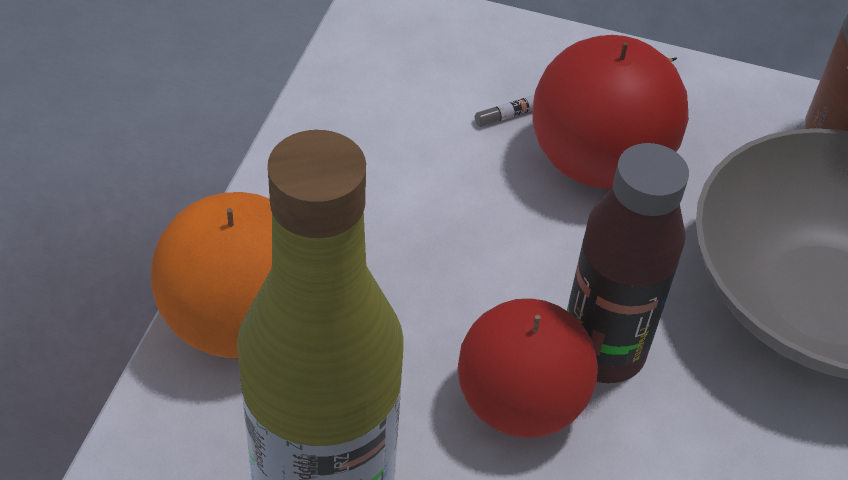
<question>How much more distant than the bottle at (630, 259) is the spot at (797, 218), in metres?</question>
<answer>0.135 m</answer>
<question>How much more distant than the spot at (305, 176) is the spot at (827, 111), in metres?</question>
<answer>0.307 m</answer>
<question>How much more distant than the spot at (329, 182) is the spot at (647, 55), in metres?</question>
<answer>0.278 m</answer>
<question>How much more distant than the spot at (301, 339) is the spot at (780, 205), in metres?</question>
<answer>0.256 m</answer>
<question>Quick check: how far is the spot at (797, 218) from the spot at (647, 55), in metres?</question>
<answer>0.122 m</answer>
